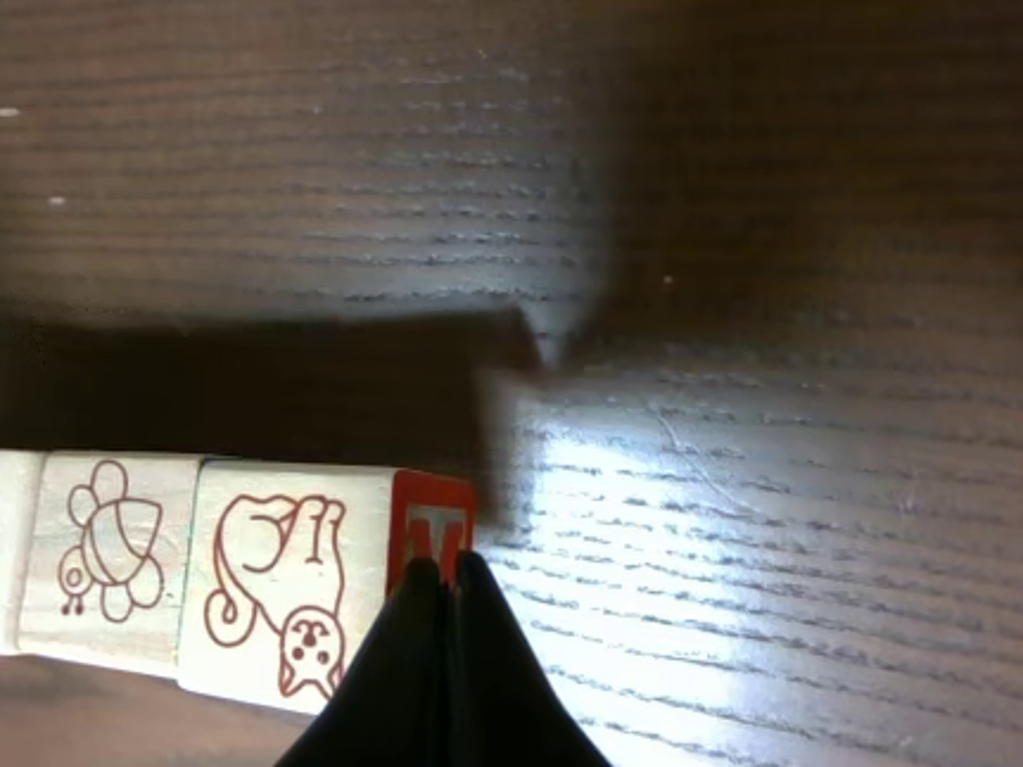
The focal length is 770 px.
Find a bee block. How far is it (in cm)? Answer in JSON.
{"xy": [103, 599], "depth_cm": 11.0}
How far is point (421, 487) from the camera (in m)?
0.104
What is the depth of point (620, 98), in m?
0.102
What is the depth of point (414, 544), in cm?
10.1
